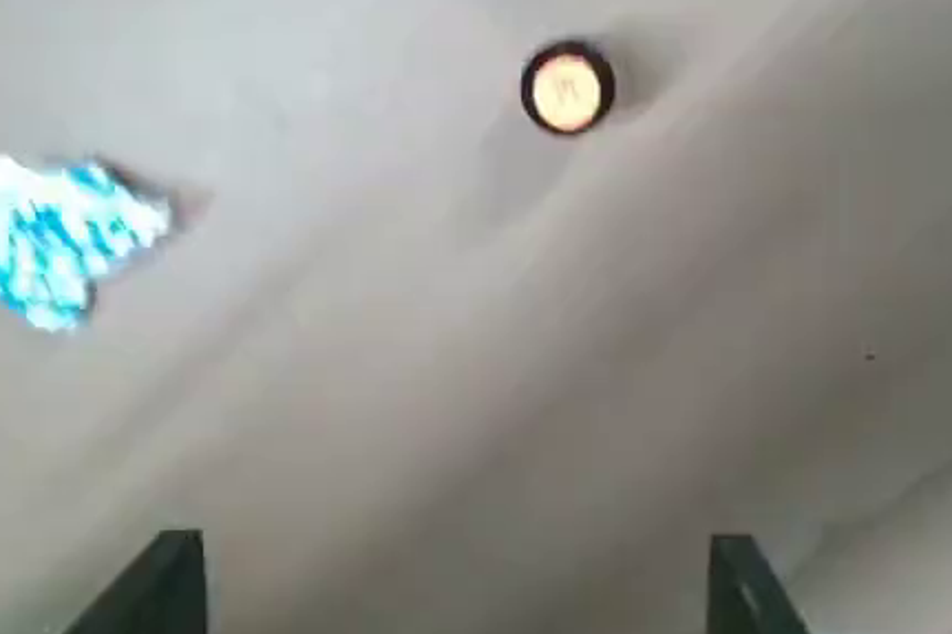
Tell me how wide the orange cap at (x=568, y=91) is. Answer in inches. The orange cap at (x=568, y=91): about 1.7 in.
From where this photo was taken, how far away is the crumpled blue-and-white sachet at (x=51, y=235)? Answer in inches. It's roughly 19.5 in from the lens.
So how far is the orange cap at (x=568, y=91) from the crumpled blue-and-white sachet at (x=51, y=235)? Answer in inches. Just about 12.6 in.
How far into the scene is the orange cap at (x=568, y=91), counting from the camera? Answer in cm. About 38.0 cm.
